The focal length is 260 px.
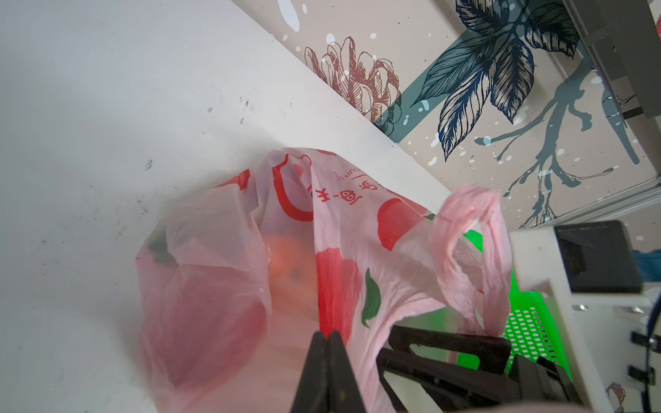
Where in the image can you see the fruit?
(288, 274)

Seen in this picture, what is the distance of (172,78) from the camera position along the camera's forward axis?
0.965 ft

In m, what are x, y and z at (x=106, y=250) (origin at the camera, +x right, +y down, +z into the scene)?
(-0.166, 0.030, 0.189)

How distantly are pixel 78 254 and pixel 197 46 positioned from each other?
0.943 ft

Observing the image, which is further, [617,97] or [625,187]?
[625,187]

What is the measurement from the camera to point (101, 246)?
0.617 feet

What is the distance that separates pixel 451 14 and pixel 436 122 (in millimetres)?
213

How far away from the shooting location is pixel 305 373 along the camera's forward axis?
7.5 cm

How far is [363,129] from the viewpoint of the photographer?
1.857 feet

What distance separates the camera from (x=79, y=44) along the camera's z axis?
239mm

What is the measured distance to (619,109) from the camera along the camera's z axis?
416 millimetres

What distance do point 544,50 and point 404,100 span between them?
0.883ft

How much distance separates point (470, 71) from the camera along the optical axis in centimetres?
54.1

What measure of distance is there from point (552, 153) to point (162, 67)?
0.848 m

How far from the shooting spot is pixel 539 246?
0.459 feet

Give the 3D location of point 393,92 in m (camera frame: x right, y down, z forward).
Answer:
(0.142, -0.240, 0.577)

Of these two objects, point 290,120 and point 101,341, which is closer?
point 101,341

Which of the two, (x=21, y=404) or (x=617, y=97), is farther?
(x=617, y=97)
